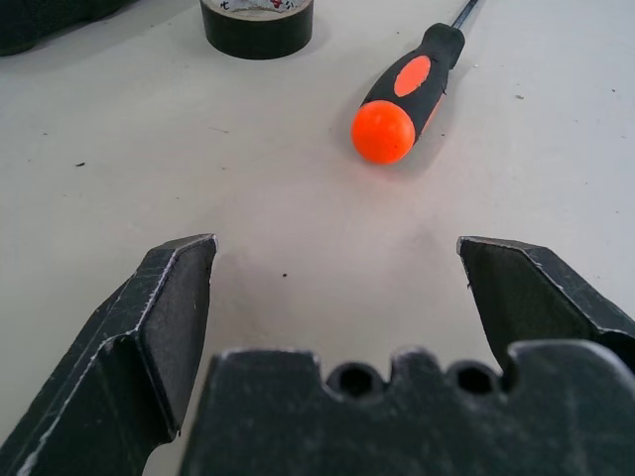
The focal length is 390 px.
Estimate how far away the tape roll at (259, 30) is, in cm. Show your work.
True span ≈ 5.2 cm
Opposite edges: (204, 30), (312, 30)
Span in pixels = 312 - 204 = 108 px
Distance = focal length × true span / span in pixels = 390 × 5.2 / 108 = 18.8 cm
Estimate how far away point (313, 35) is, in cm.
20.2
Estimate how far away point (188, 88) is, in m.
0.171
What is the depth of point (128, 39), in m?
0.186
